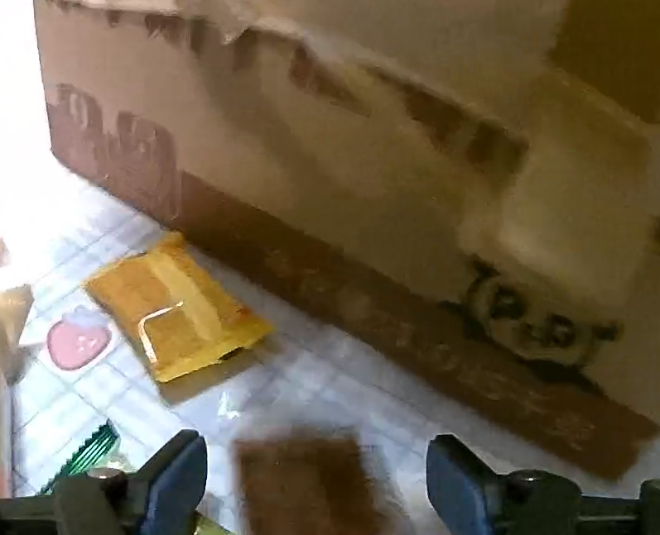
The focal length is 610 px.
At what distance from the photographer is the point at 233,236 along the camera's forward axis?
0.741 ft

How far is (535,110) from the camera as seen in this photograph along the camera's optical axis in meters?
0.135

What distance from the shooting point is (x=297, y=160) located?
187mm

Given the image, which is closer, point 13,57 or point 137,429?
point 137,429

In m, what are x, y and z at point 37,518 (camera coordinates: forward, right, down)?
(0.081, -0.044, 0.038)

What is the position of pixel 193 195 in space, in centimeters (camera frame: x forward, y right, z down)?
(22.7, -5.1, -2.7)

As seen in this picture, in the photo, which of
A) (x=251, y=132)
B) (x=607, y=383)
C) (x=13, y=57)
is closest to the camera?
(x=607, y=383)

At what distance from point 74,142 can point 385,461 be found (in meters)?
0.192

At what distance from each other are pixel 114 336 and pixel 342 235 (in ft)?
0.288

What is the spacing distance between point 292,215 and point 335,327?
45 mm

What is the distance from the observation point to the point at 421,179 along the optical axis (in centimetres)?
16.5

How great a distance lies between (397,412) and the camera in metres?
0.198

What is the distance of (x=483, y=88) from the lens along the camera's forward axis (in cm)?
14.0

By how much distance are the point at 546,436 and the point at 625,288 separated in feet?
0.210

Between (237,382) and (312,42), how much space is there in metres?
0.110

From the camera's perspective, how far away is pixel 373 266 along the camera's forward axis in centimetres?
19.3

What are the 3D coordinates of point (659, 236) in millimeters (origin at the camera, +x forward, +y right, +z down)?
(132, 78, -8)

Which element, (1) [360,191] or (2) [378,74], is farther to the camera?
(1) [360,191]

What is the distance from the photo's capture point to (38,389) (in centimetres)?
18.7

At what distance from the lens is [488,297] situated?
17.2 cm

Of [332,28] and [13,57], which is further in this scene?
[13,57]

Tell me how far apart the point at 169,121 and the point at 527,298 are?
0.446 ft

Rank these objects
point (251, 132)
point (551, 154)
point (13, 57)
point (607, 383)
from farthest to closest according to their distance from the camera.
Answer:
point (13, 57) → point (251, 132) → point (607, 383) → point (551, 154)
